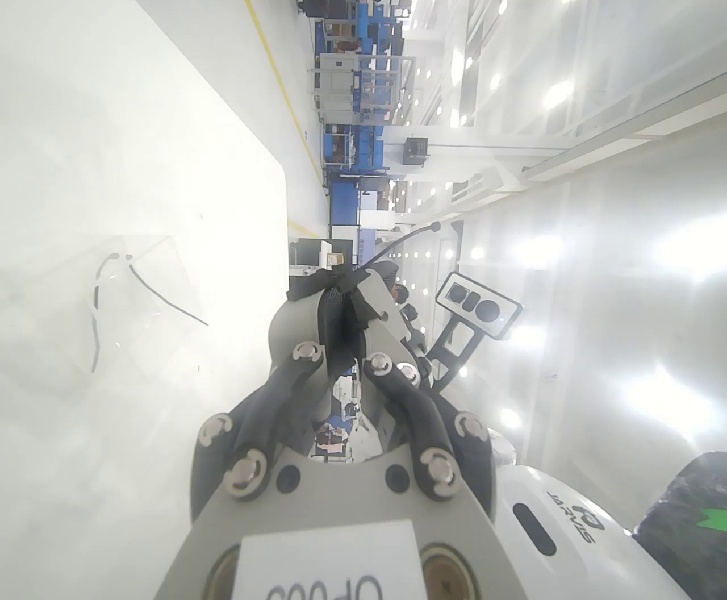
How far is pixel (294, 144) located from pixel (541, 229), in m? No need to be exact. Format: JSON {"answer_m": 4.1}
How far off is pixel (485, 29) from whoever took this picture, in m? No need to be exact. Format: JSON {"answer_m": 4.2}
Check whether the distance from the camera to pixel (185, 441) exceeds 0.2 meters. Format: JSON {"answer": true}
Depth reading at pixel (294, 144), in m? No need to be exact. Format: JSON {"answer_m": 3.4}
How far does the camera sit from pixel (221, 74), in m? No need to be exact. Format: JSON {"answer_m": 1.7}
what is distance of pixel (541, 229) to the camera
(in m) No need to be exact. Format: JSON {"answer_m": 4.2}
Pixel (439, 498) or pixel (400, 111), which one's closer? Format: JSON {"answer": "pixel (439, 498)"}
